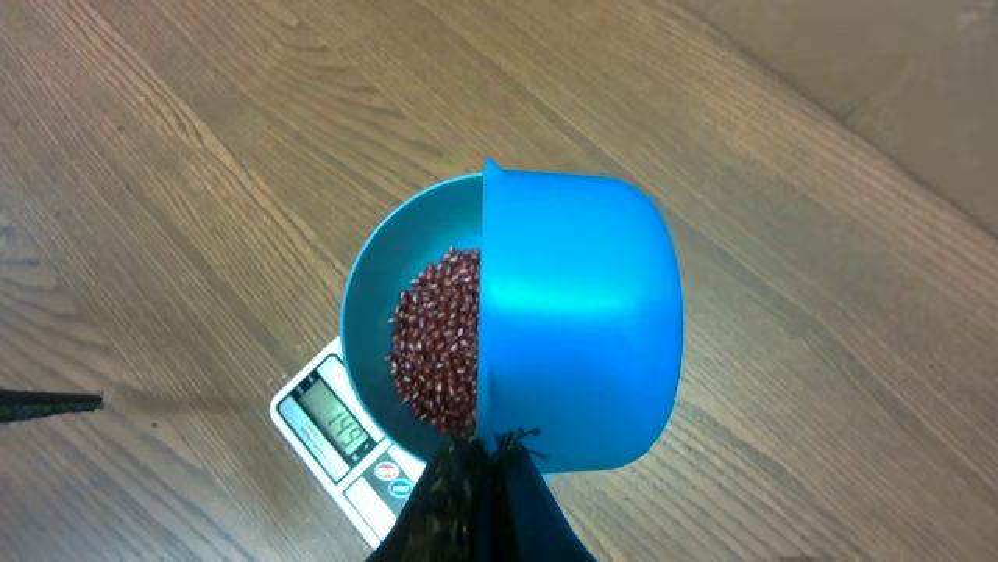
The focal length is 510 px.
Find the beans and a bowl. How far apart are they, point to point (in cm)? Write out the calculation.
Beans: at (437, 352), depth ≈ 30.7 cm
Bowl: at (375, 289), depth ≈ 29.9 cm
Gap in the image plane ≈ 5.2 cm
Depth gap = 30.7 - 29.9 = 0.8 cm
Distance = √(gap in the image plane² + depth gap²) = √(5.2² + 0.8²) = 5.3 cm
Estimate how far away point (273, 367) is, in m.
0.364
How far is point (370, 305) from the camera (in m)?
0.297
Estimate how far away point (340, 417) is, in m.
0.337
